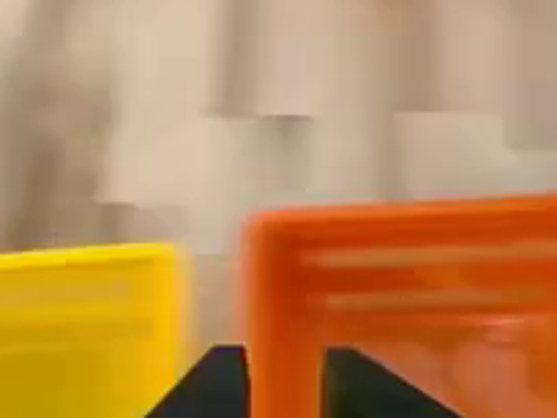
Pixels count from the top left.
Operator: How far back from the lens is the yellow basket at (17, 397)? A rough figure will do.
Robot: 302 mm
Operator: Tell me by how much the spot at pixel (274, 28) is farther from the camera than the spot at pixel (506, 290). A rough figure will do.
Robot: 133 mm
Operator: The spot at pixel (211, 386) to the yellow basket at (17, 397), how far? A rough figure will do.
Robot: 233 mm
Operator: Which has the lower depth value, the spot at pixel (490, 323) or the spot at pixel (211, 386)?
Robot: the spot at pixel (211, 386)
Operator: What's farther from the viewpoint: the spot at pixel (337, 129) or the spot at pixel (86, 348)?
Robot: the spot at pixel (337, 129)
